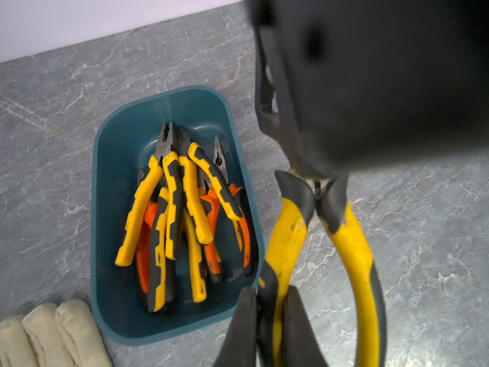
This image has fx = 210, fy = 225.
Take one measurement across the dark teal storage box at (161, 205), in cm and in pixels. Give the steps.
Real size: about 24.5 cm
Edge pixels: (138, 100), (190, 331)
Apparent size = sqrt((190 - 138)^2 + (331 - 100)^2) = 237 px
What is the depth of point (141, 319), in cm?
20.7
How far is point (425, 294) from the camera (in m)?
0.23
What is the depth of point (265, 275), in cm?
7.5
